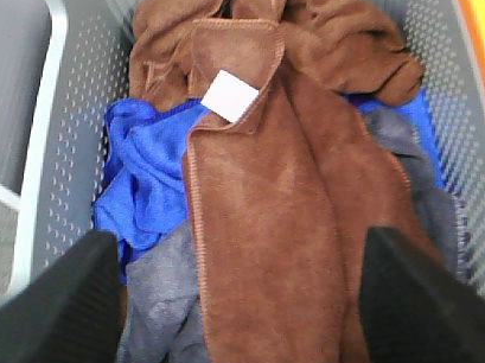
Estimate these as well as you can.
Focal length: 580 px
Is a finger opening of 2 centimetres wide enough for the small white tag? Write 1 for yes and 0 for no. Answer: 0
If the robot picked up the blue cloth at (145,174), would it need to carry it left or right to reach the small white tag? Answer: Right.
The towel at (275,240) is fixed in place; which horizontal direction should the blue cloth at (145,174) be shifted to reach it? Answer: Right.
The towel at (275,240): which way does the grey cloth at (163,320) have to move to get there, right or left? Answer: Right.
